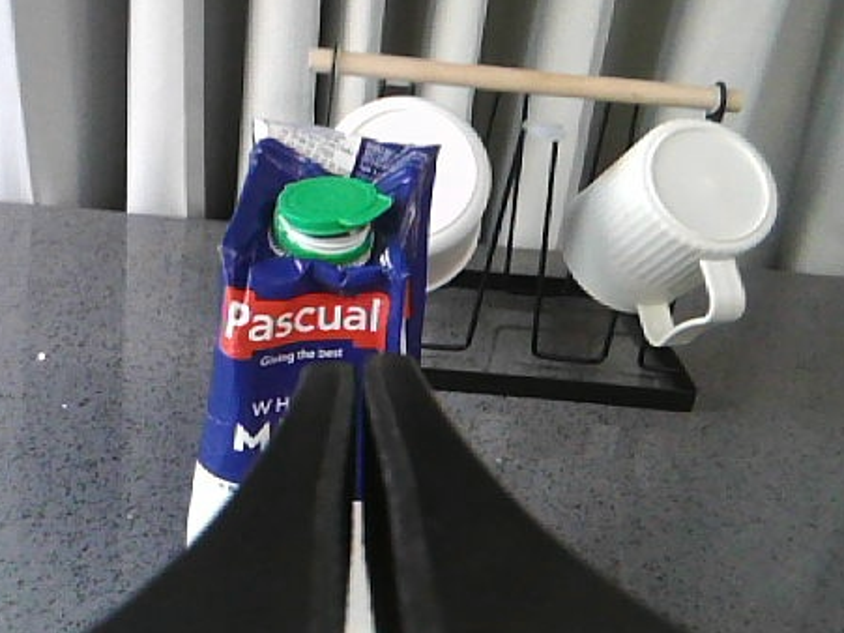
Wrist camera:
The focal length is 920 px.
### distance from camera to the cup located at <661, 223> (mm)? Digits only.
448

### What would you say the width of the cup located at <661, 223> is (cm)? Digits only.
11.2

